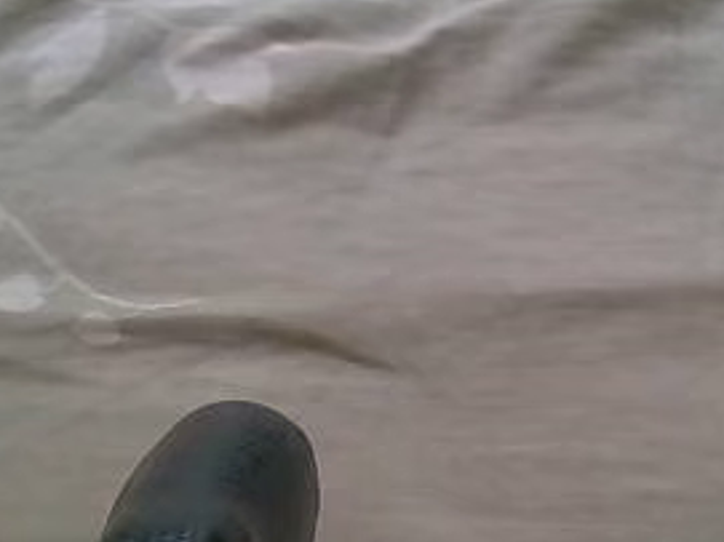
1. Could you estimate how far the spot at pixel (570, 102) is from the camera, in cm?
29.8 centimetres
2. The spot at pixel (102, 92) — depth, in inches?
11.8 inches
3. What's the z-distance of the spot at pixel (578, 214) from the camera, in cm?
27.3 centimetres
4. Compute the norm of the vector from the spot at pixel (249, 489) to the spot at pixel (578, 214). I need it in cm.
20.2 centimetres
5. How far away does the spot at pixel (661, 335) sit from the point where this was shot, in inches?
9.8 inches
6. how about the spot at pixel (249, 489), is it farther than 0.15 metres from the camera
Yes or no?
No
